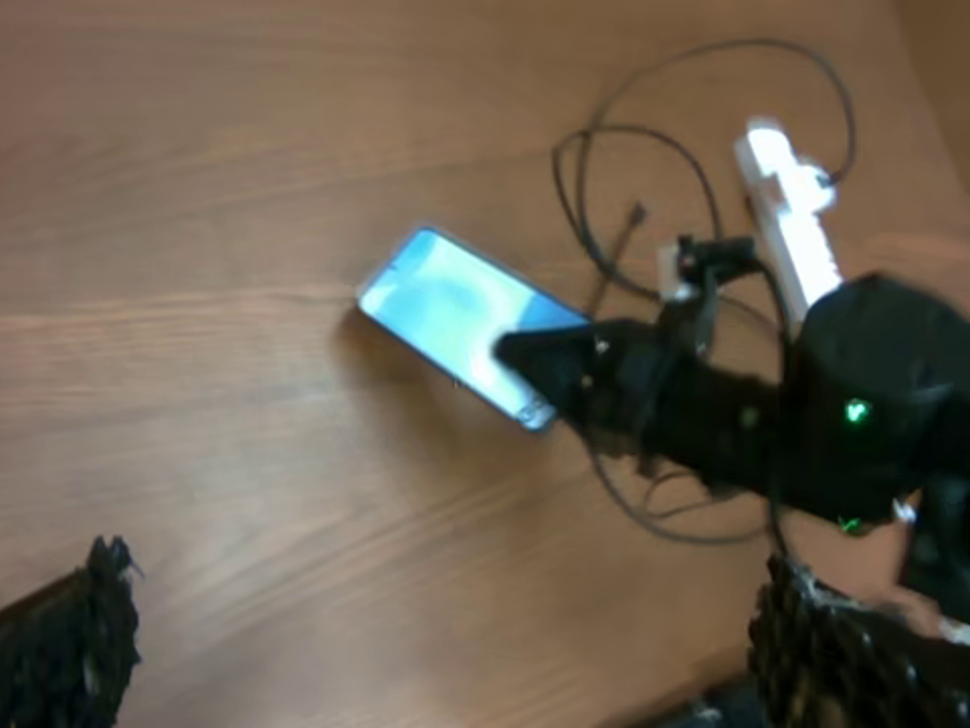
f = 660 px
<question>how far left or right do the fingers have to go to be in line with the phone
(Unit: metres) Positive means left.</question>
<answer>0.009</answer>
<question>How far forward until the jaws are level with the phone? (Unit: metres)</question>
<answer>0.329</answer>
